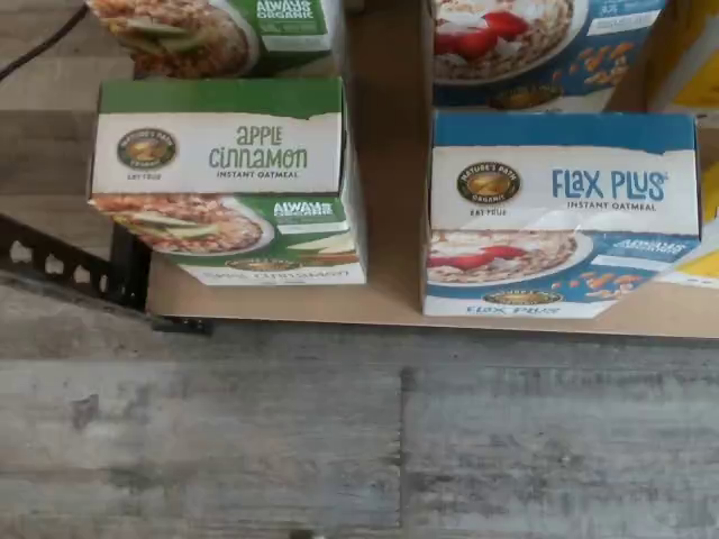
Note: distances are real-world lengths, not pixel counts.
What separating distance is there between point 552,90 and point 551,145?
146 mm

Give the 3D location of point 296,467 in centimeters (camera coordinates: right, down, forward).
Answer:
(-6.2, 15.8, 57.9)

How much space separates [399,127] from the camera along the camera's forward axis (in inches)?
21.27

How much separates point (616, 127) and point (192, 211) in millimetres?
209

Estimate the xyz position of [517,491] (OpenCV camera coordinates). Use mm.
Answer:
(122, 172, 561)

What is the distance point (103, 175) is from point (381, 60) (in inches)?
11.51

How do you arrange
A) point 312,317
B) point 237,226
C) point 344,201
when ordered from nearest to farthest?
1. point 344,201
2. point 237,226
3. point 312,317

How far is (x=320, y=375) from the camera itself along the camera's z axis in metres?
0.591

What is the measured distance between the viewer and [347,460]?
576 millimetres

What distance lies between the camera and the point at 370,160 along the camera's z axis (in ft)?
1.763

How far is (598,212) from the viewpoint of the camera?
310mm

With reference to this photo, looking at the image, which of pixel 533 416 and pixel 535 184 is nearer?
pixel 535 184

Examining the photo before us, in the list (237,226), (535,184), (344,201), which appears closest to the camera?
(535,184)

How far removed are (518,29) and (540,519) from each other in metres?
0.383

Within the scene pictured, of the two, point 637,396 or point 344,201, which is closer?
point 344,201

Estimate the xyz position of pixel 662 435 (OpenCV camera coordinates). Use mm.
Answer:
(241, 126, 560)

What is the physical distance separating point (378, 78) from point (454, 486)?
13.46 inches

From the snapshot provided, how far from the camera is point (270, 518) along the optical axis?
0.574m

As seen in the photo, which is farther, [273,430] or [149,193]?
[273,430]

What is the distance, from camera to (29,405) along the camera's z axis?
1.993 ft

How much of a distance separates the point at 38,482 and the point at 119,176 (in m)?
0.385

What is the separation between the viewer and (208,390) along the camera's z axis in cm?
59.7

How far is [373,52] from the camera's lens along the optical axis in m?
0.557
